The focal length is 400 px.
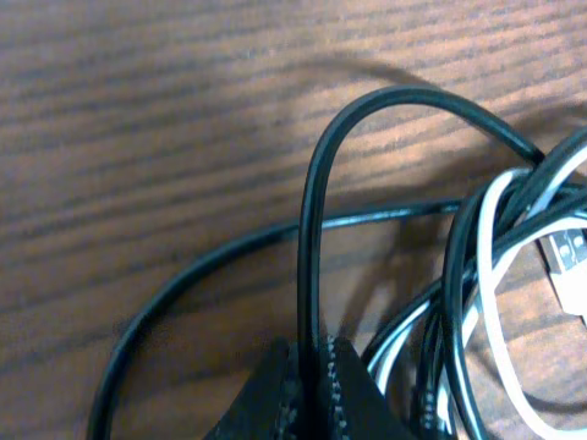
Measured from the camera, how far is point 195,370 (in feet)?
0.307

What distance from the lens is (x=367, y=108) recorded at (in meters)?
0.106

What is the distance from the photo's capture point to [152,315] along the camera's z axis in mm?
93

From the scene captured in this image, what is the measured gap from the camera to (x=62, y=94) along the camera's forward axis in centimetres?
9.3

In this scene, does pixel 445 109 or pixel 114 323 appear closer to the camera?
pixel 114 323

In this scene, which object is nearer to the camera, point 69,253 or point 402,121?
point 69,253

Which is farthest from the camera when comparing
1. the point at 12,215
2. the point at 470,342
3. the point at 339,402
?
the point at 470,342

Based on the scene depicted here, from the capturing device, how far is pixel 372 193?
4.22 inches

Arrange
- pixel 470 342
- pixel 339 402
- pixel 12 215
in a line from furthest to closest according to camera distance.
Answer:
pixel 470 342
pixel 12 215
pixel 339 402

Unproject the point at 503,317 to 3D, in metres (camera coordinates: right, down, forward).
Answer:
(0.061, 0.028, 0.112)

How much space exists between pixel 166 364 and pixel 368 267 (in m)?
0.055

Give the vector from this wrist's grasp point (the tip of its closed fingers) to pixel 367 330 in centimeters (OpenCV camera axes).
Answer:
(1.6, -0.5, 0.8)

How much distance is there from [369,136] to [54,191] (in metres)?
0.078

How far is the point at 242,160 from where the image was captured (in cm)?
10.0

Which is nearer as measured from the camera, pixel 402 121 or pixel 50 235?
pixel 50 235

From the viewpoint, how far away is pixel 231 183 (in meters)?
0.099

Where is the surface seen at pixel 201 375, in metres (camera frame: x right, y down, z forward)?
(-0.022, 0.037, 0.094)

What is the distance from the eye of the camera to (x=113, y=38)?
0.317 feet

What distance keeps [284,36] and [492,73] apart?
0.213 feet

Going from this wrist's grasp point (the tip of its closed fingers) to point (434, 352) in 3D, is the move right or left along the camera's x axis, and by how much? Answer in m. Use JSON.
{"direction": "right", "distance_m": 0.032}

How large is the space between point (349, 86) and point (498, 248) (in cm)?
5.8

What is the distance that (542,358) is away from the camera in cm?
11.4

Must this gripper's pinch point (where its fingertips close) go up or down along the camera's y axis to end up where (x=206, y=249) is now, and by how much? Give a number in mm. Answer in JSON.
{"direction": "up", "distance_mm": 27}

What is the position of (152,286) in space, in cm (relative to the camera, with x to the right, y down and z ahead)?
(-3.3, 1.5, 9.3)

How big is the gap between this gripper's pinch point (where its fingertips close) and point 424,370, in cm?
3.1

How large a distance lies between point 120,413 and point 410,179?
92mm
